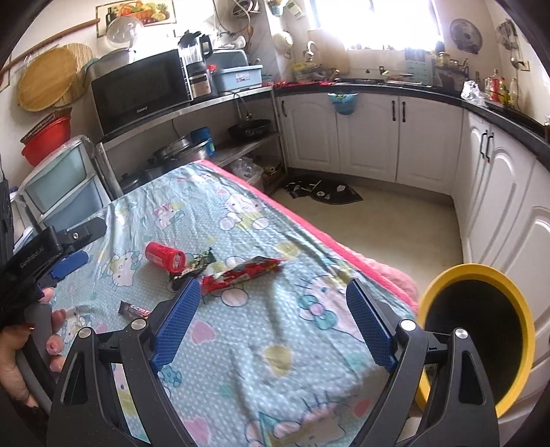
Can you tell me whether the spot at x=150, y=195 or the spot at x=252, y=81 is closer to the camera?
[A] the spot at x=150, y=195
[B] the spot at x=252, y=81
A

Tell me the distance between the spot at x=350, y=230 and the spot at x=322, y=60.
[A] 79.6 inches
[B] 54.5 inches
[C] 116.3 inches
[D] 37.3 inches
B

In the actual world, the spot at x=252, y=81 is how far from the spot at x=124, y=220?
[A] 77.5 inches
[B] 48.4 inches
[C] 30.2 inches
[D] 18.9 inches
B

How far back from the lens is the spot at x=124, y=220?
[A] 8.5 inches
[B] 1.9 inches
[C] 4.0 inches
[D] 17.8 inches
D

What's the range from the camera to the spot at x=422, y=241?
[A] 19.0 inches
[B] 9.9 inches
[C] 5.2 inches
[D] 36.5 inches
D

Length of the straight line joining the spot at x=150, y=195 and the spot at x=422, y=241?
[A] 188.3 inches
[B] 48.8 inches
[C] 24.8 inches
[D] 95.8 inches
B

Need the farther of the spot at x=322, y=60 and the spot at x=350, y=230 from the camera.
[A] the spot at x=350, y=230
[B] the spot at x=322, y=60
B

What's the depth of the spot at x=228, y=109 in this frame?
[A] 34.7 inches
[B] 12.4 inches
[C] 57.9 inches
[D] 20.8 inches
C

